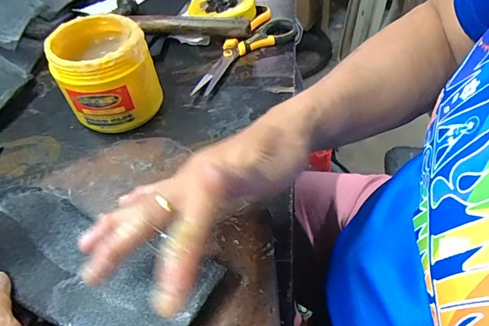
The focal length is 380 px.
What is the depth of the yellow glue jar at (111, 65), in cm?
39.6
